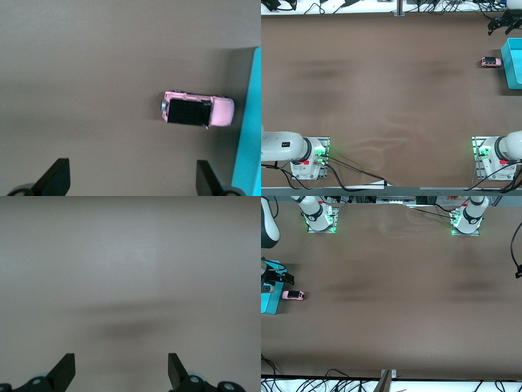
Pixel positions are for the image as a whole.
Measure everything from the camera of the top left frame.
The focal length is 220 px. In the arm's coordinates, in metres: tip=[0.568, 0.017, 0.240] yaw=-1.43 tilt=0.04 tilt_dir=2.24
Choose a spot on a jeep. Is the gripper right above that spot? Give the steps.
Jeep: pixel (198, 111)
Spot straight below the gripper: (147, 99)
Offset right in the picture ≈ 0.087 m
Offset up in the picture ≈ -0.013 m
Picture right, in the arm's axes = (cos(yaw), sin(yaw)) = (cos(-1.43), sin(-1.43)) = (0.140, -0.990)
Picture up, in the arm's axes = (-sin(yaw), cos(yaw)) = (0.990, 0.140)
Move = offset right * picture right + offset up * picture up = 0.087 * (0.140, -0.990) + (-0.013) * (0.990, 0.140) = (-0.001, -0.088) m
Target = tip + move = (0.568, 0.017) + (-0.001, -0.088) = (0.567, -0.071) m
Distance to move = sqrt((-0.001)^2 + (-0.088)^2) = 0.088 m
Lined up (within 0.02 m)? 0.088 >= 0.02, so no
